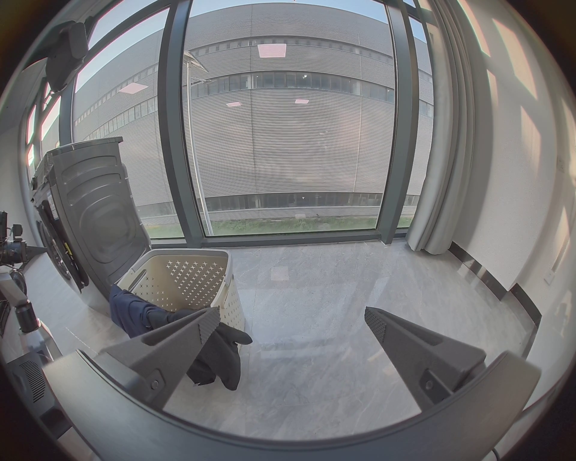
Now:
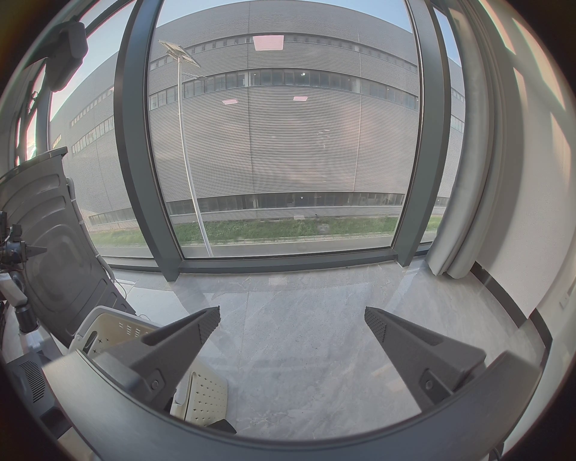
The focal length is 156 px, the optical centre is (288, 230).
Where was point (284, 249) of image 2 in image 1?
[287, 228]
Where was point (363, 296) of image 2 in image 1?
[350, 263]
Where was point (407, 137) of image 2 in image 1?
[383, 139]
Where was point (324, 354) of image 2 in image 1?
[318, 298]
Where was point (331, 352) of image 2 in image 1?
[323, 297]
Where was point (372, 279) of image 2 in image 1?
[358, 252]
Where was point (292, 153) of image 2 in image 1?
[294, 153]
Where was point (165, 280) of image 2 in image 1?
hidden
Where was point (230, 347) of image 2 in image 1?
[247, 294]
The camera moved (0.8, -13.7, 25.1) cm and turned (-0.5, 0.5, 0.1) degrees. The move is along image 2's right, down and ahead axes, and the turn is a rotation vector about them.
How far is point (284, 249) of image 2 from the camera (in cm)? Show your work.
Same point in image 1: (287, 228)
Lens distortion: small
With the camera's turn undone = (287, 228) rotated by (0.5, -0.5, -0.1) degrees = (286, 227)
Parallax in y = 227 − 249 = -22 px
Pixels from centre = 227 − 230 = -3 px
Depth = (focal length × move down − pixels from centre × move ahead) ÷ parallax = (156 × (-13.7) − (-3) × 25.1) ÷ (-22) = (-2137.2 − (-75.3)) ÷ (-22) = -2061.9 ÷ (-22) = 93.7 cm
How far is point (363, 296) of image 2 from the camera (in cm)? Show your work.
Same point in image 1: (350, 263)
Lens distortion: too large to triangulate
Estimated depth ≈ 70.9 cm
